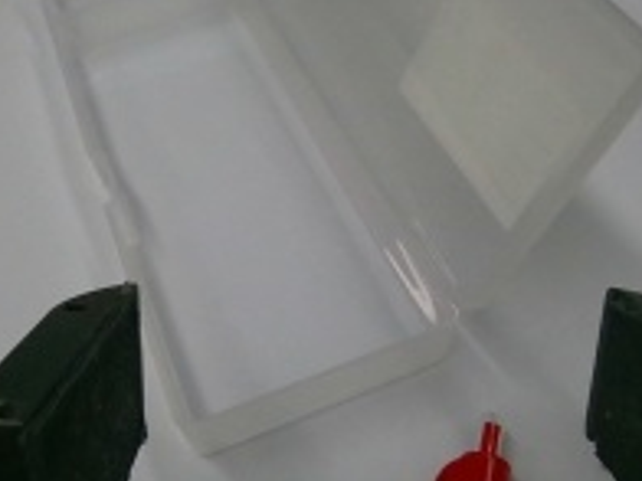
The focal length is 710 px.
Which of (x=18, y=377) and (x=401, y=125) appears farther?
(x=401, y=125)

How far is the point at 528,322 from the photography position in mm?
190

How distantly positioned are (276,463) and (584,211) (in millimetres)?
115

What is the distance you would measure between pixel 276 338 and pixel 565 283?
0.08 metres

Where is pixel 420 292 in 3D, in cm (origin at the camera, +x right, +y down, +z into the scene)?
(2.7, 1.5, 19.6)

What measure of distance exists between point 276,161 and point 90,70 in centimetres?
8.6

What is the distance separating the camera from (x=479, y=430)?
6.79 inches

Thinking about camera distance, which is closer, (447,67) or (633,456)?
(633,456)

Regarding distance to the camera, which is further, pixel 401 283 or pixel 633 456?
pixel 401 283

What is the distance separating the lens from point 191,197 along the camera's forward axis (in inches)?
8.71

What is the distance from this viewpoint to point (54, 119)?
0.808 feet

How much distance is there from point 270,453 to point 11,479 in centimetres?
11.1

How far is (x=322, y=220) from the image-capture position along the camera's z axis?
8.40 inches

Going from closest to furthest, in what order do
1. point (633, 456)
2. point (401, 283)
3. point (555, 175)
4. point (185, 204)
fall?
point (633, 456), point (555, 175), point (401, 283), point (185, 204)

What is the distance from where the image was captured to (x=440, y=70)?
0.594 ft

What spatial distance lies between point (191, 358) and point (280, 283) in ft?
0.11

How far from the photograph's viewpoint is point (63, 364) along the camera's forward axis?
0.250 ft

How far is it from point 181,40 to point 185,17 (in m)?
0.01

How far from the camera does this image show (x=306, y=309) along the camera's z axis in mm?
195

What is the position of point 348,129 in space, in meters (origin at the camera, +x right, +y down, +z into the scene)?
(0.009, -0.036, 0.234)

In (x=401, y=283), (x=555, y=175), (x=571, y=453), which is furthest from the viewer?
(x=401, y=283)

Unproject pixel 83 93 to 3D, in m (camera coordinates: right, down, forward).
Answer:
(-0.084, -0.052, 0.252)

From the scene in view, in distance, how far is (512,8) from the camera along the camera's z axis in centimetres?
15.6
